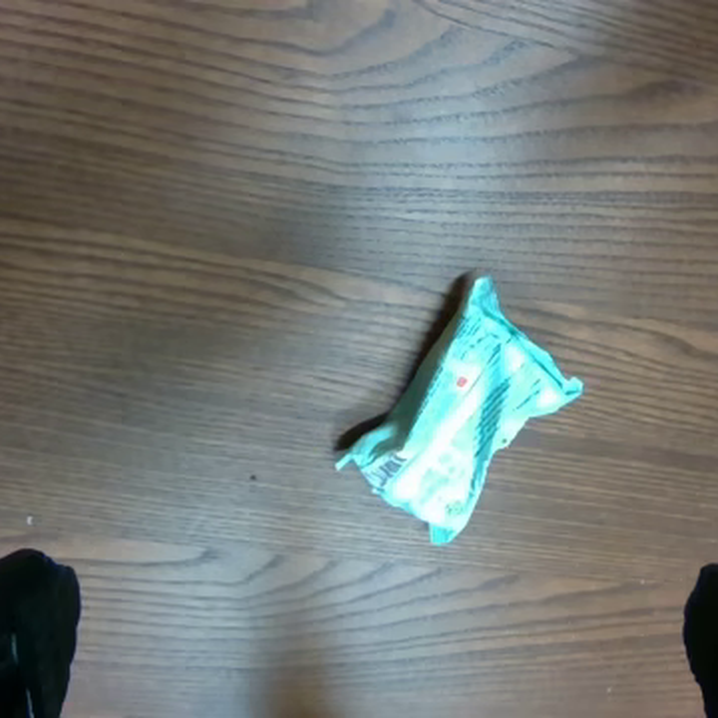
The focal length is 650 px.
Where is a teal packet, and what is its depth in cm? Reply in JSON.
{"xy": [489, 381], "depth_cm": 31.2}
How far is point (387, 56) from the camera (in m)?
0.29
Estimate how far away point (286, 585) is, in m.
0.37
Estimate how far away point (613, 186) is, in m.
0.33
